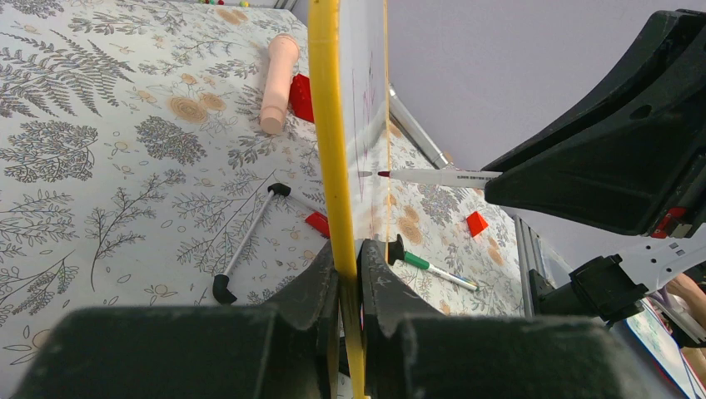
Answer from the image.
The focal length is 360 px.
[request] Of the two upright gridlines in a rule-of-thirds overlay, which one, left or right, is closer to the marker at pixel (471, 179)?
[reply] Right.
[request] Suppose a cable pulls the red eraser at pixel (300, 91) and the marker at pixel (471, 179) toward the lens at the same speed. Does the marker at pixel (471, 179) arrive first?
[reply] Yes.
[request] To push the marker at pixel (471, 179) off the farther of the photo's left and right edges, which side of it do I poke, right or left?
[reply] Right.
[request] Suppose the image is mirrored top-to-bottom; is the marker at pixel (471, 179) then positioned lower in it than the red eraser at pixel (300, 91)?
[reply] No.
[request] If a depth cutoff kept only the closer of the marker at pixel (471, 179) and the red eraser at pixel (300, 91), would the marker at pixel (471, 179) be kept?
[reply] Yes.
